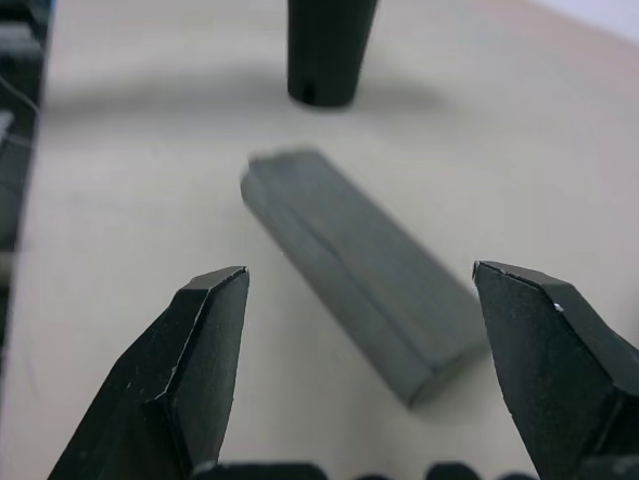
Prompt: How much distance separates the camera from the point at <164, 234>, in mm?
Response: 225

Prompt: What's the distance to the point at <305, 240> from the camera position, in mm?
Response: 200

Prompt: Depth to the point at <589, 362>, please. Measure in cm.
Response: 6.4

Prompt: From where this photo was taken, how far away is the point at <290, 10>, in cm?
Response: 31.2

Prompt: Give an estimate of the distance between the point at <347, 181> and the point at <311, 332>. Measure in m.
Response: 0.084

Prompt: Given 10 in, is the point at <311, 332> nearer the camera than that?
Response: yes

